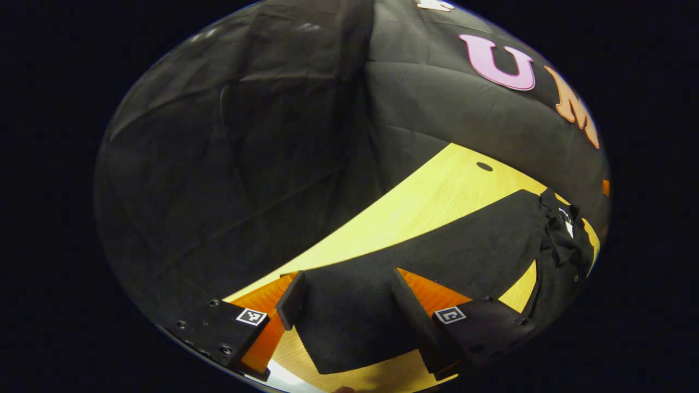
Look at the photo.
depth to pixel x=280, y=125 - 35.8 cm
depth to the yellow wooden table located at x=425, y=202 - 24.1 cm
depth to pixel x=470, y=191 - 26.4 cm
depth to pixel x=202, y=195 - 25.8 cm
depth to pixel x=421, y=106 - 53.2 cm
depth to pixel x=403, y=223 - 20.7 cm
